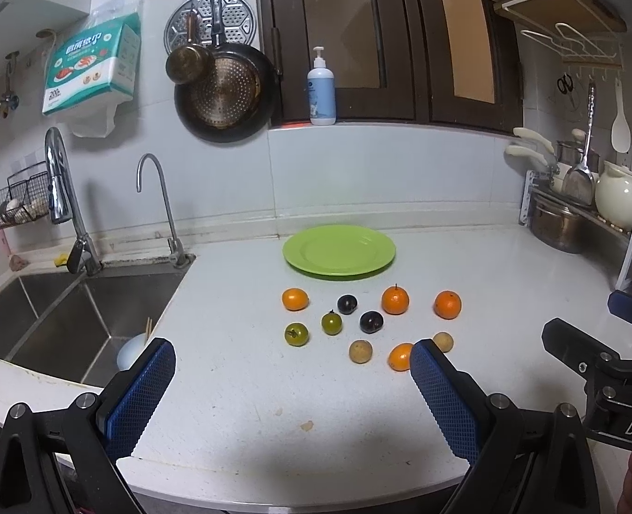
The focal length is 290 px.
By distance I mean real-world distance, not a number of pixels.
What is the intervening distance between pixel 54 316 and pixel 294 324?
572 millimetres

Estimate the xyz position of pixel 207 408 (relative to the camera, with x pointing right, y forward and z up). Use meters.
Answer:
(-0.112, 0.256, -0.162)

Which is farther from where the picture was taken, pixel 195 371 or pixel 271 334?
pixel 271 334

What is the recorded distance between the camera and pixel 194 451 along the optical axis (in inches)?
8.14

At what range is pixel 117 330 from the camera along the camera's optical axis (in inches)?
24.54

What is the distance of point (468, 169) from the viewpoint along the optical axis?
64.0 cm

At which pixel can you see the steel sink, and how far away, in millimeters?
[64, 316], 466 millimeters

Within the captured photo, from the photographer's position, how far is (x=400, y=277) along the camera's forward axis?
1.585ft

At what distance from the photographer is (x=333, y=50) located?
566 millimetres

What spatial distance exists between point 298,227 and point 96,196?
21.84 inches

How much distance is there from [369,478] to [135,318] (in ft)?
2.163

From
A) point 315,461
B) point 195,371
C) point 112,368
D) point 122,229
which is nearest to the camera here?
point 315,461

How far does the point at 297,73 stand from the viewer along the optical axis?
57.1 centimetres

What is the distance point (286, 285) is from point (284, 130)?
1.104ft

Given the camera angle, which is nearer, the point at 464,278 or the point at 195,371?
the point at 195,371

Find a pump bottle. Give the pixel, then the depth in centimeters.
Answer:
(322,89), 54.2 centimeters

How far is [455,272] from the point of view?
490mm

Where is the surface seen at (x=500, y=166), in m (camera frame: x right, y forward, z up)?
(0.514, 0.639, 0.246)

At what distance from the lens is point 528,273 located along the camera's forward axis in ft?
1.533
